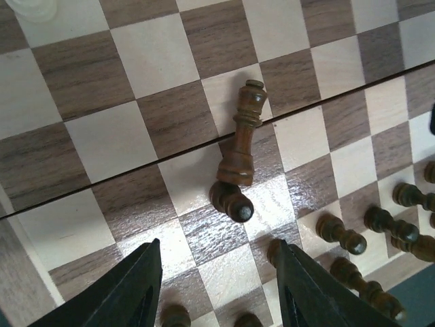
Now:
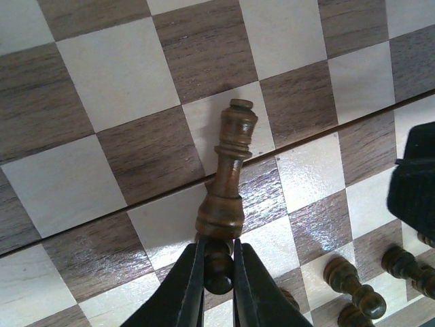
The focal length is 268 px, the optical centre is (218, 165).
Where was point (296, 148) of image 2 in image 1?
[288, 117]
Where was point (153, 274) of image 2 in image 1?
[177, 220]
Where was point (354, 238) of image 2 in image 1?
[339, 197]
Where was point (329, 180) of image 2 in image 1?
[317, 145]
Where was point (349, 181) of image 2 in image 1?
[333, 147]
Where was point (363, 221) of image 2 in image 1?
[346, 182]
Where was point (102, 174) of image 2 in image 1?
[139, 132]
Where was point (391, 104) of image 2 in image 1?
[362, 85]
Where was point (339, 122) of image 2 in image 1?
[322, 98]
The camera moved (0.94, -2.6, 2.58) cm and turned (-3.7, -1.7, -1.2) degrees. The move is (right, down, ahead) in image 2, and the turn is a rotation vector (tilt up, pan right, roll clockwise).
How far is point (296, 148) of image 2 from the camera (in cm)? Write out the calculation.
Match in image 1: (288, 117)
Lens distortion: small
Corrected for the turn = (288, 117) rotated by (3.7, 1.7, 1.2) degrees = (299, 100)
Parallax in y = 100 − 148 = -48 px
Pixels from centre = 100 − 165 = -65 px
Depth = (focal length × move down − pixels from centre × move ahead) / parallax = (268 × (-2.6) − (-65) × 2.58) / (-48) = (-696.8 − (-167.7)) / (-48) = -529.1 / (-48) = 11.0 cm
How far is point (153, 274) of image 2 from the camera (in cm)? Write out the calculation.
Match in image 1: (177, 220)
Lens distortion: small
Corrected for the turn = (177, 220) rotated by (3.7, 1.7, 1.2) degrees = (185, 201)
Parallax in y = 201 − 274 = -73 px
Pixels from centre = 201 − 165 = 36 px
Depth = (focal length × move down − pixels from centre × move ahead) / parallax = (268 × (-2.6) − 36 × 2.58) / (-73) = (-696.8 − 92.88) / (-73) = -789.68 / (-73) = 10.8 cm
